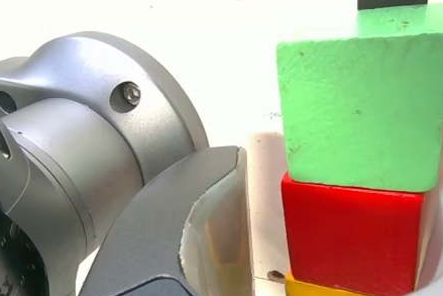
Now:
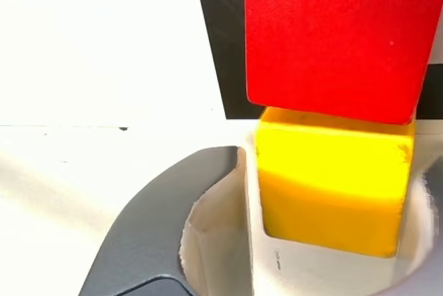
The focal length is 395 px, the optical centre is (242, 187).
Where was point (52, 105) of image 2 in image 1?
out of view
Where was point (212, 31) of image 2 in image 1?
out of view
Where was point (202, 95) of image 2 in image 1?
out of view
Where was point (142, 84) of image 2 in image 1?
out of view
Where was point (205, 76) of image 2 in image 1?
out of view
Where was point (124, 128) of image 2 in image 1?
out of view
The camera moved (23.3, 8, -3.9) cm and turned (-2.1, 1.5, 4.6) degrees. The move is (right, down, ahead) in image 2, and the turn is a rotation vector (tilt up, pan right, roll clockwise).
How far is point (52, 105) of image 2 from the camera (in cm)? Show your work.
Match in image 1: out of view, so can't triangulate
Depth ≈ 18.6 cm
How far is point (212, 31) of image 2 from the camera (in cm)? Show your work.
Match in image 1: out of view, so can't triangulate
Depth ≈ 13.6 cm
